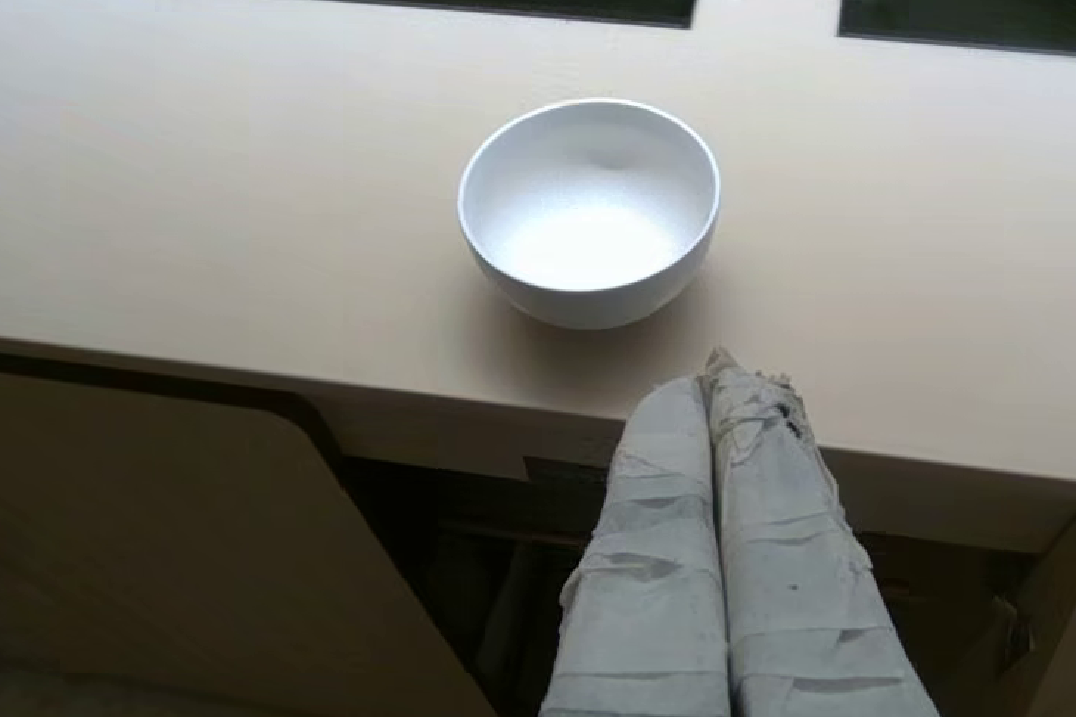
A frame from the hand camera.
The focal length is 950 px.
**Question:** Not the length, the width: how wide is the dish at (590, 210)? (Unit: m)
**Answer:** About 0.113 m.

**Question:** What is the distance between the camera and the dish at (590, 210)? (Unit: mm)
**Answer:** About 459 mm.

